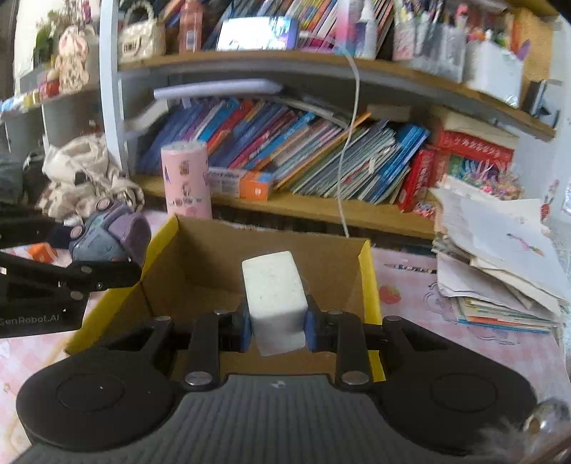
I'd like the distance from the camera to the white block located at column 275, row 300. (Unit: cm)
=> roughly 11.6cm
Could you figure out which of the spot at pixel column 226, row 10 and the box located at column 366, row 282 is farther away?
=> the spot at pixel column 226, row 10
Is the spot at pixel column 139, row 341 less than 20cm from the camera? Write 1 for yes and 0 for no.
=> 1
Could you check if the spot at pixel column 354, row 76 is closer to the camera than 100cm? Write 1 for yes and 0 for no.
=> 1
depth from camera for the spot at pixel column 151, row 105
(Unit: cm)
=> roughly 47.1cm
Would you say the spot at pixel column 92, row 88 or the spot at pixel column 435, row 321 is farther from the camera?
=> the spot at pixel column 92, row 88
Find the real distance, not the image one, between the box located at column 366, row 282 and the white block located at column 275, row 300. (Unit: cm)
=> roughly 16.4cm
